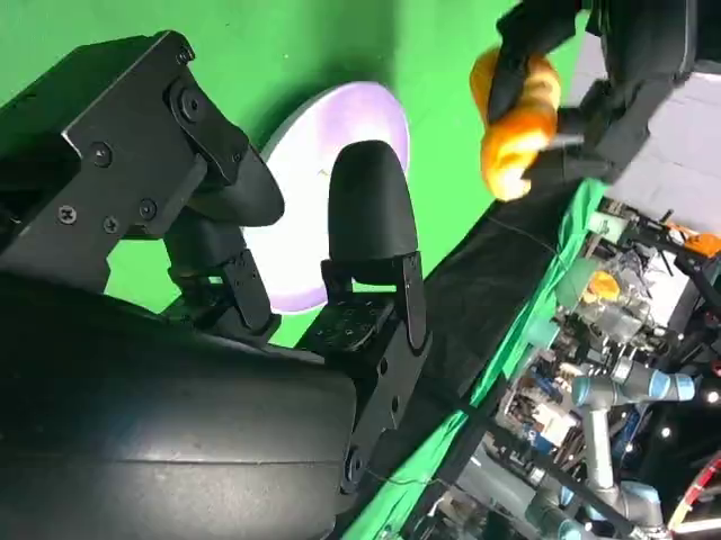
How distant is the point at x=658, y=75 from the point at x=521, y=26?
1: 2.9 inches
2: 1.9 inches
1
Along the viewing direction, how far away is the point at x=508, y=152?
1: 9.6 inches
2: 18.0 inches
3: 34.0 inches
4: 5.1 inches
1
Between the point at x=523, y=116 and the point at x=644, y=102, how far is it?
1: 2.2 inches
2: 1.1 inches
1
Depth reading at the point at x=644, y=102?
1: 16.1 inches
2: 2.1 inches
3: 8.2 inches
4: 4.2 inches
3
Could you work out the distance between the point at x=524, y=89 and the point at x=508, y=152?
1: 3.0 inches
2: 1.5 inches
2
